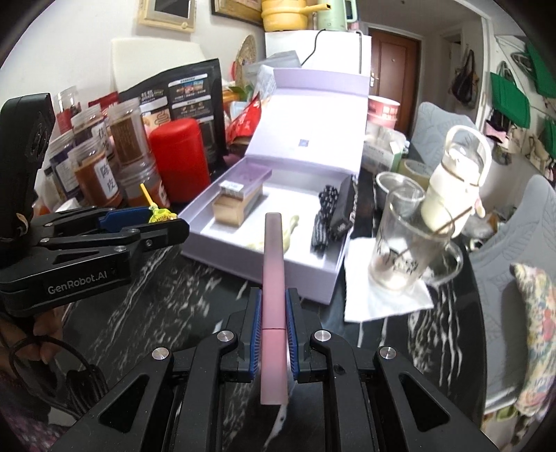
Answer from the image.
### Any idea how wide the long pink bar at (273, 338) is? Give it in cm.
roughly 1.2cm

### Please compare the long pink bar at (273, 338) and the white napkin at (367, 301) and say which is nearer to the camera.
the long pink bar

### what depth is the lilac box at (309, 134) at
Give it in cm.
roughly 37.7cm

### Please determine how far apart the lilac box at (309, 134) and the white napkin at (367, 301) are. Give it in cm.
roughly 31.6cm

